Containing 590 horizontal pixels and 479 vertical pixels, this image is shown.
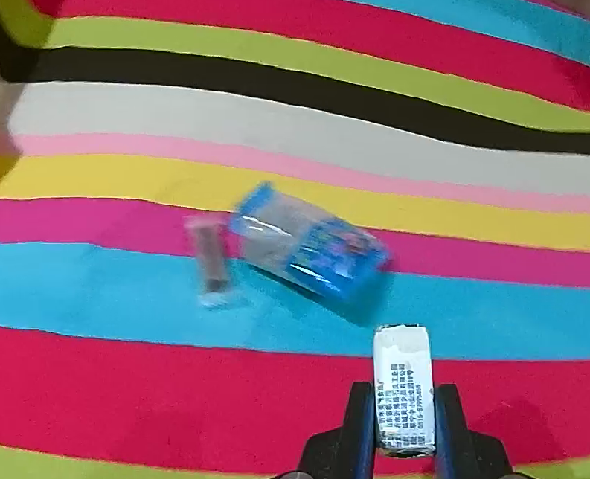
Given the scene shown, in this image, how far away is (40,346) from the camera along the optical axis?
0.705 feet

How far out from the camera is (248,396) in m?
0.21

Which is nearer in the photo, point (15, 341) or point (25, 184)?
point (15, 341)

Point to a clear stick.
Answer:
(210, 262)

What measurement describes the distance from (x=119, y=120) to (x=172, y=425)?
0.827ft

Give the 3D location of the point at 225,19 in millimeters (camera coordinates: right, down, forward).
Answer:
(-77, -214, 414)

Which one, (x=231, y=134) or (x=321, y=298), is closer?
(x=321, y=298)

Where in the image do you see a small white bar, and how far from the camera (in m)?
(404, 387), 0.110 m

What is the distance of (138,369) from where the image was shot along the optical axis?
214 millimetres

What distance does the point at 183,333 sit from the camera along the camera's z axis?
232 mm

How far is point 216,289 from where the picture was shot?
0.26 meters

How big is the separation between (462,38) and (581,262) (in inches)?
10.91

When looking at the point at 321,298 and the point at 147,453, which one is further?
the point at 321,298

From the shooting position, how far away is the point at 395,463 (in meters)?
0.19

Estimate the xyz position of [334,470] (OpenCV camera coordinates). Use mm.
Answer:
(6, 43, 79)

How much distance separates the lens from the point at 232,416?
0.657 feet

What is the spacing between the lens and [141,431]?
19.0cm

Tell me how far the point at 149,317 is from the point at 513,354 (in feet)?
0.68

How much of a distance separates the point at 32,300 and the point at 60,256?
3.5 centimetres
